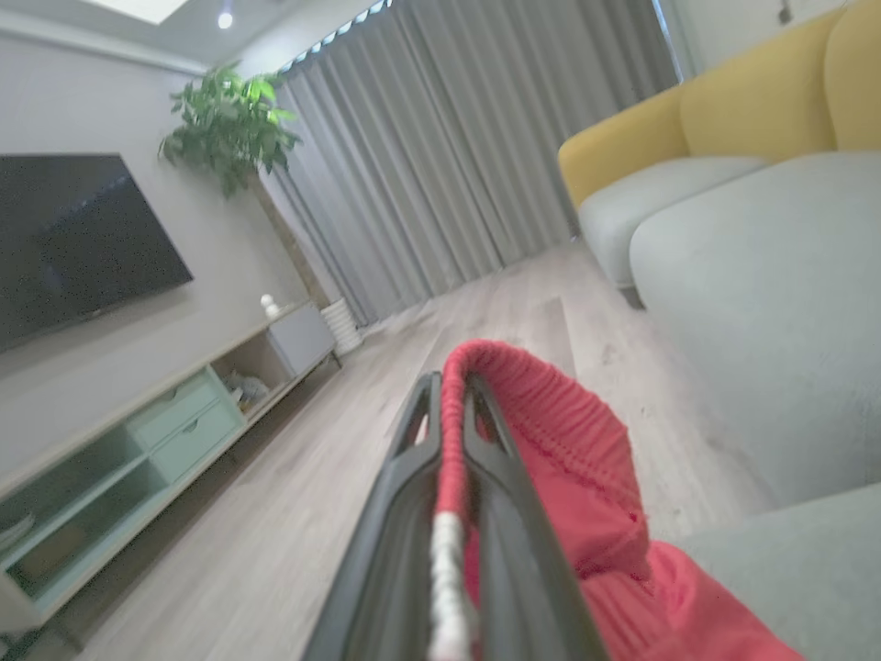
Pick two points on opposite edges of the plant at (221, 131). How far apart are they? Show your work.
Physical size ≈ 75.6 cm
Endpoints: (168, 159), (276, 104)
Size in pixels = √((276 - 168)² + (159 - 104)²) = 121 px
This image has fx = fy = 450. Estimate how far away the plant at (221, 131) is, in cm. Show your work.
Distance = focal length · physical size / size in pixels = 450 · 75.6 / 121 = 281.2 cm
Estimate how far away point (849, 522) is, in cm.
27.6
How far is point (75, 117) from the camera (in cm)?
215.1
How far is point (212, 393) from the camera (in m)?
1.948
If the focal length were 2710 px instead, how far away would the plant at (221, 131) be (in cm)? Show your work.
Distance = focal length · physical size / size in pixels = 2710 · 75.6 / 121 = 1693.2 cm
